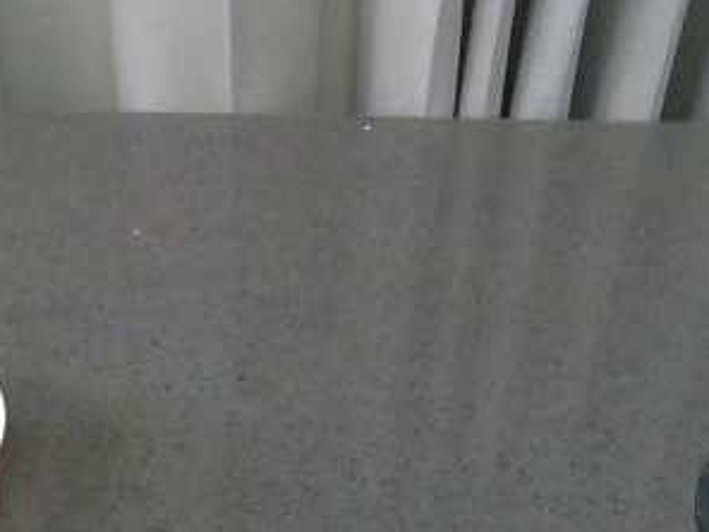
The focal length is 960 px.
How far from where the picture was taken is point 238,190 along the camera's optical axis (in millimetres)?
631

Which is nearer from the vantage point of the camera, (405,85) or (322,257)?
(322,257)

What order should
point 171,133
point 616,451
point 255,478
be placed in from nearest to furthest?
point 255,478 → point 616,451 → point 171,133

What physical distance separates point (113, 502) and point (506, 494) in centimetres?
16.9

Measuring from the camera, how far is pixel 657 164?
2.310 ft

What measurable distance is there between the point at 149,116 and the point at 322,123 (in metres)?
0.13

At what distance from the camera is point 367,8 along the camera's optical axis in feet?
2.24

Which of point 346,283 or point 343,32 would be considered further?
point 343,32

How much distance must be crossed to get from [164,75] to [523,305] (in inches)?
13.16

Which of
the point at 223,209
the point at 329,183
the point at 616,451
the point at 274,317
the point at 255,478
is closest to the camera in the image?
the point at 255,478

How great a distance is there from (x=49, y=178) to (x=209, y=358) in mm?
223

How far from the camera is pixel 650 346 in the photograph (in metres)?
0.52

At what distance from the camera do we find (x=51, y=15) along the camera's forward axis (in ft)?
2.29

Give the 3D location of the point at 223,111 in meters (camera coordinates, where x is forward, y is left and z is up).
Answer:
(0.722, 0.100, 0.118)

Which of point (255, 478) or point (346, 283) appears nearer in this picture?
point (255, 478)

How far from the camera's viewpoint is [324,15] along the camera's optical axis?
69.4 cm

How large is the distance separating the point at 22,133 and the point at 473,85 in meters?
0.33

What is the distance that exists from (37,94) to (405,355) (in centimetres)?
41.0

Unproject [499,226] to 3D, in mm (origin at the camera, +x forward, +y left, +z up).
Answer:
(614, -89, 25)

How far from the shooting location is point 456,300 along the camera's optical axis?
21.30 inches

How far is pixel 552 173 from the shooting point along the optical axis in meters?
0.68

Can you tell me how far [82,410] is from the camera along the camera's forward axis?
17.40 inches

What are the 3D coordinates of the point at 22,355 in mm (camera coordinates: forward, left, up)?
(472, 170, -46)
